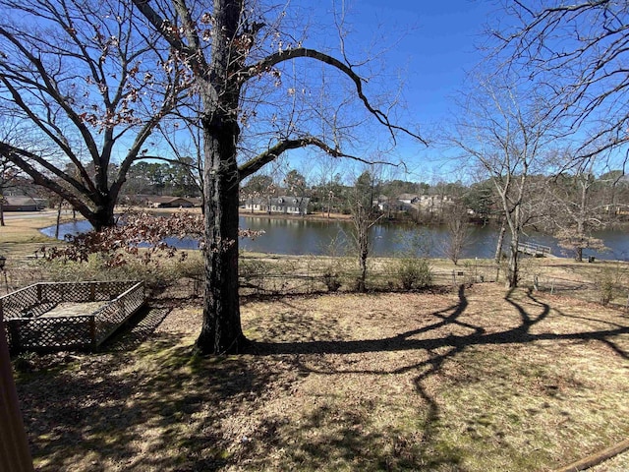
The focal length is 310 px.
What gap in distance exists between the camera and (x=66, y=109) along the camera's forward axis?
6.62 metres

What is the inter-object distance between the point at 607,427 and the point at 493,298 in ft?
18.4

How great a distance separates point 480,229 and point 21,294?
38208 millimetres

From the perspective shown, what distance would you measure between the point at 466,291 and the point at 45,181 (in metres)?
10.8

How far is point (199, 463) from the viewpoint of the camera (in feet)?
8.95

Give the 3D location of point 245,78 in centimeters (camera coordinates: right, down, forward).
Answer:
(-85, -194, 386)

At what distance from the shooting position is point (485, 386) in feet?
13.0

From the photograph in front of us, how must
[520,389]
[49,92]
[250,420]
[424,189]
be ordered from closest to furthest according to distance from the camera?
[250,420] → [520,389] → [49,92] → [424,189]

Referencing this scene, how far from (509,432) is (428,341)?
2.24 meters

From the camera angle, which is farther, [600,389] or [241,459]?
[600,389]

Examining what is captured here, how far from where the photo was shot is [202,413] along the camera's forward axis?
341 cm

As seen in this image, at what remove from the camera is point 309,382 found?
4.07 meters

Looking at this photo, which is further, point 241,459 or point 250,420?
point 250,420

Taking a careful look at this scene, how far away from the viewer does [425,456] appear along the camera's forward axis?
281cm

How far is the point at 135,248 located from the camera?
4.70 m

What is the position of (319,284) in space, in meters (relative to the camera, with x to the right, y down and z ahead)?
(0.16, 1.46, 9.44)

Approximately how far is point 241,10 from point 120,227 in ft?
12.2

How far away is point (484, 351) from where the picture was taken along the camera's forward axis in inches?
198

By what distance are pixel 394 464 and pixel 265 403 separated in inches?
60.6

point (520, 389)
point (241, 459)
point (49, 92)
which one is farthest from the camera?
point (49, 92)

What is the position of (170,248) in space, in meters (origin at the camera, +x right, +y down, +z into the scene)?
(-2.26, 0.19, 4.92)

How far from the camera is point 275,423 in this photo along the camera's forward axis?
3266 millimetres

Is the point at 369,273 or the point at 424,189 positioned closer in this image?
the point at 369,273
